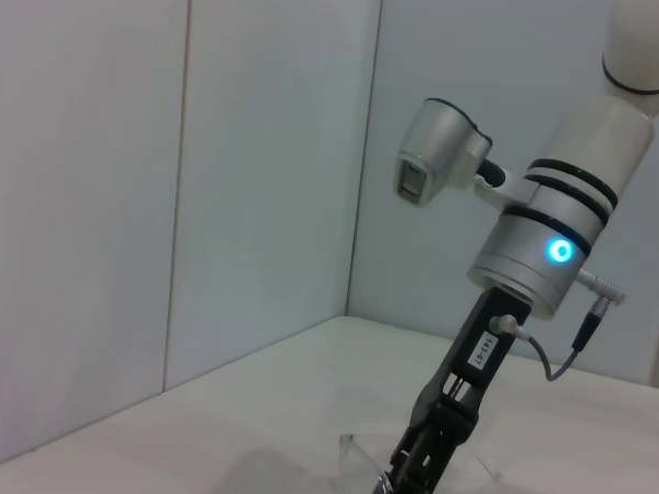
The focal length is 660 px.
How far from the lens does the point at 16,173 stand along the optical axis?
0.436 m

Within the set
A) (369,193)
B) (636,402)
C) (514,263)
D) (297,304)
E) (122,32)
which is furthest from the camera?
(369,193)

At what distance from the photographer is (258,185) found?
0.706m

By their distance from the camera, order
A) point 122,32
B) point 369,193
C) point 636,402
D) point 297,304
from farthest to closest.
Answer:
point 369,193 → point 297,304 → point 636,402 → point 122,32

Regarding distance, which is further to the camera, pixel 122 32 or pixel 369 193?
pixel 369 193

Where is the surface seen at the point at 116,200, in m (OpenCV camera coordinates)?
(-0.167, -0.037, 0.521)

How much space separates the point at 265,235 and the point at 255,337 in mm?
120

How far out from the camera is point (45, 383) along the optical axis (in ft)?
1.611

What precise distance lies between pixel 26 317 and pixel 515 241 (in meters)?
0.333

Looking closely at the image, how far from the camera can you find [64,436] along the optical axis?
1.703 feet

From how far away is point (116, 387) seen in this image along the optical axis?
1.840 ft

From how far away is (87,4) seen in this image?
45.9 cm

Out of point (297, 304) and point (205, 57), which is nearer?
point (205, 57)

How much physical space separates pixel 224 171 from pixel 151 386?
213 millimetres

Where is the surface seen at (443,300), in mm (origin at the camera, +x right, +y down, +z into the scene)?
(157, 74, 918)

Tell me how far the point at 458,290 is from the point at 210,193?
1.364 feet

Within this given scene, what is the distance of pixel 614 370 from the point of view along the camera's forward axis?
828mm

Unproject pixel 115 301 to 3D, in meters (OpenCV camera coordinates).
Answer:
(-0.174, 0.044, 0.540)

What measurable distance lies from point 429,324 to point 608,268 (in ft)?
0.791

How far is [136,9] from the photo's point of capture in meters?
0.501

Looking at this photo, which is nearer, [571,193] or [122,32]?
[571,193]

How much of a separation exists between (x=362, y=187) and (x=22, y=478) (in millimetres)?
615

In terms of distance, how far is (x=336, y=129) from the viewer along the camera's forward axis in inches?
33.60
